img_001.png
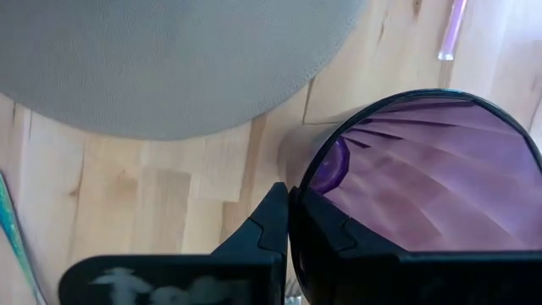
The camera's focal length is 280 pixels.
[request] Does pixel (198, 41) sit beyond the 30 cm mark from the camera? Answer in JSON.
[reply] {"answer": false}
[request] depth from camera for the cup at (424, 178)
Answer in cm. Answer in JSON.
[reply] {"answer_cm": 14}
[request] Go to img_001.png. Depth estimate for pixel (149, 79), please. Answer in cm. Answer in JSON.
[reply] {"answer_cm": 22}
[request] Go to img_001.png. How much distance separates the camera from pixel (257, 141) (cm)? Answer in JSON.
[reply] {"answer_cm": 24}
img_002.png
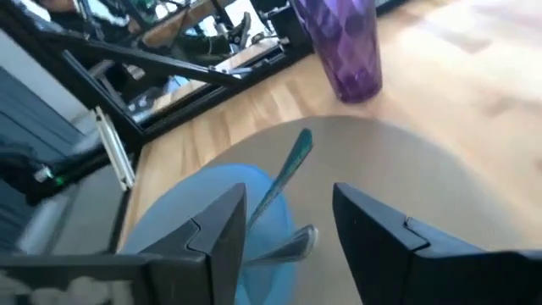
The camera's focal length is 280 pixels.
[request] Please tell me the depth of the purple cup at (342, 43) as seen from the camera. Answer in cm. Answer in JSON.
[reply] {"answer_cm": 30}
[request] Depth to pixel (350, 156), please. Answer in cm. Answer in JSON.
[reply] {"answer_cm": 30}
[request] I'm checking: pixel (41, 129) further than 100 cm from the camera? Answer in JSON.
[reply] {"answer": true}
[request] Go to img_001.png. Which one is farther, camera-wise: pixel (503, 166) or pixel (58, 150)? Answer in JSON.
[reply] {"answer": "pixel (58, 150)"}
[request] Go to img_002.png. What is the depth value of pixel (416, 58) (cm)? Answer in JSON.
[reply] {"answer_cm": 36}
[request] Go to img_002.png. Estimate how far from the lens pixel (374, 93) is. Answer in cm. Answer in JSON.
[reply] {"answer_cm": 35}
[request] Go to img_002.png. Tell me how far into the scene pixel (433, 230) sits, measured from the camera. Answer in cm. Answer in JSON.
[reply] {"answer_cm": 7}
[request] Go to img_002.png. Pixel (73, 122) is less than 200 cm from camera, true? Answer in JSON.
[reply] {"answer": false}
